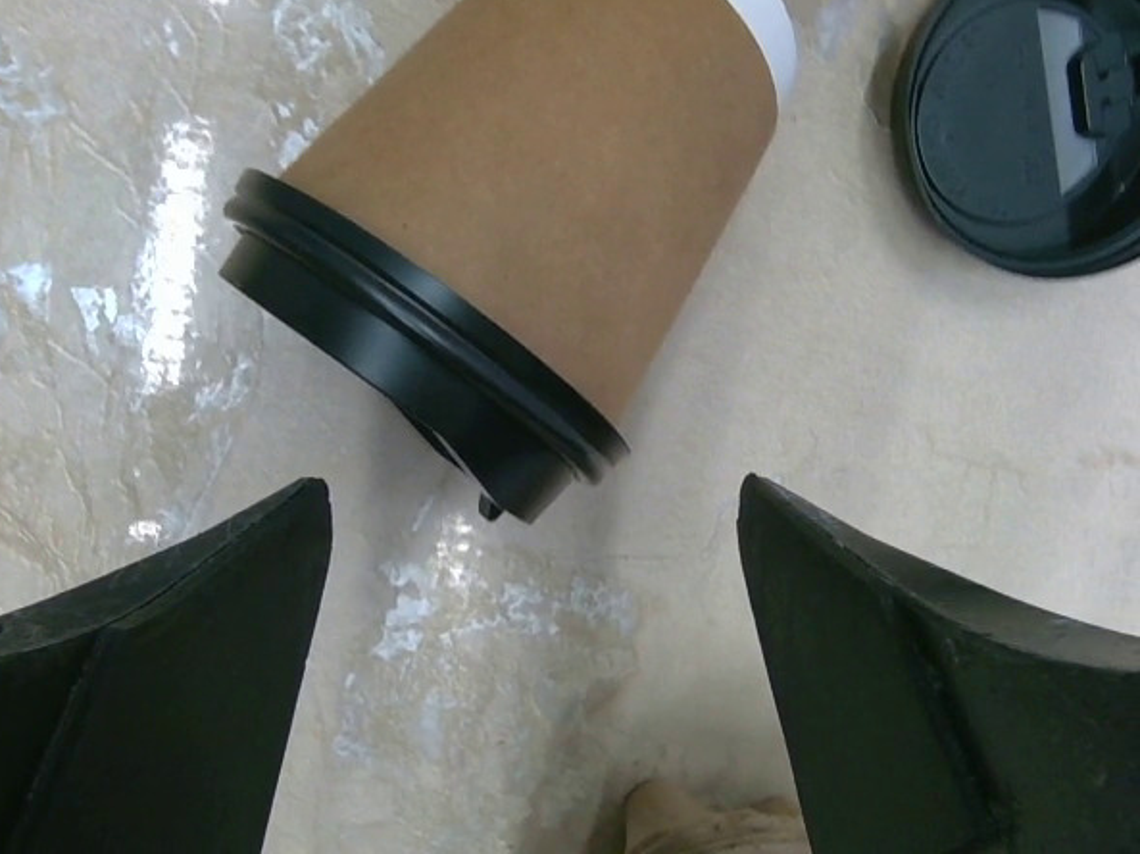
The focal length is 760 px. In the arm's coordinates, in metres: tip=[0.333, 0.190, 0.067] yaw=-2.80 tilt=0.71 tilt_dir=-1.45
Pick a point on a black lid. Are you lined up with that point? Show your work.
Black lid: pixel (1014, 108)
Spot straight below the gripper: (496, 430)
Gap right in the picture ~ 0.142 m
Gap up in the picture ~ 0.086 m
Picture right, in the arm's axes = (cos(yaw), sin(yaw)) = (cos(-2.80), sin(-2.80)) = (-0.942, -0.335)
Picture up, in the arm's axes = (-sin(yaw), cos(yaw)) = (0.335, -0.942)
Move = gap right * picture right + gap up * picture up = 0.142 * (-0.942, -0.335) + 0.086 * (0.335, -0.942) = (-0.105, -0.129) m
Goal = tip + move = (0.333, 0.190) + (-0.105, -0.129) = (0.228, 0.061) m
Length of the move = sqrt((-0.105)**2 + (-0.129)**2) = 0.166 m
Lined up (within 0.02 m)? 0.166 >= 0.02, so no
